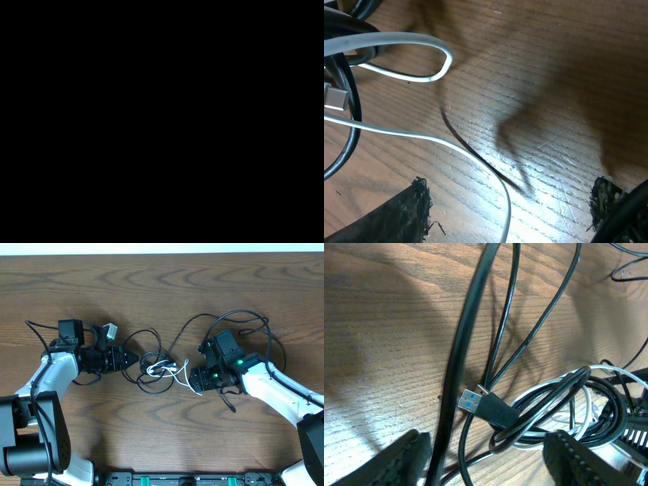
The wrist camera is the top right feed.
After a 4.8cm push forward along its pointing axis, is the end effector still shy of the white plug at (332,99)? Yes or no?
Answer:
no
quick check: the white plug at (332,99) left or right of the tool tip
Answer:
left
